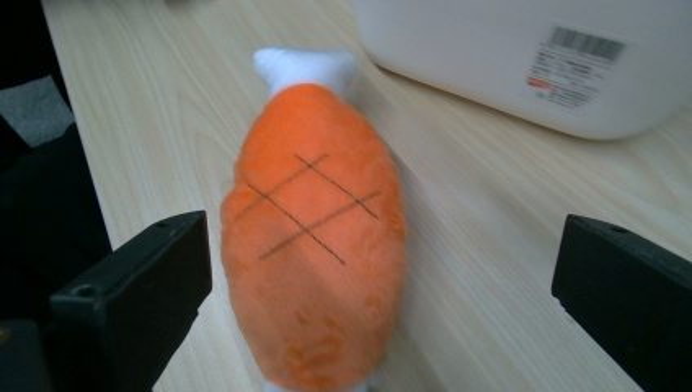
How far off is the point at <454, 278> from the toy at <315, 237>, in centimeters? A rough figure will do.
Approx. 7 centimeters.
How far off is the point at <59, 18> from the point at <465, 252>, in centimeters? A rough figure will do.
Approx. 38 centimeters.
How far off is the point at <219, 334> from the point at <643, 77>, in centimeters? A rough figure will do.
Approx. 20 centimeters.
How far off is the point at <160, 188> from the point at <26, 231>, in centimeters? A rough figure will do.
Approx. 19 centimeters.
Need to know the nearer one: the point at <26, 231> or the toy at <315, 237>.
The toy at <315, 237>.
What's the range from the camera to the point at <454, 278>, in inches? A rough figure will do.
Approx. 6 inches.
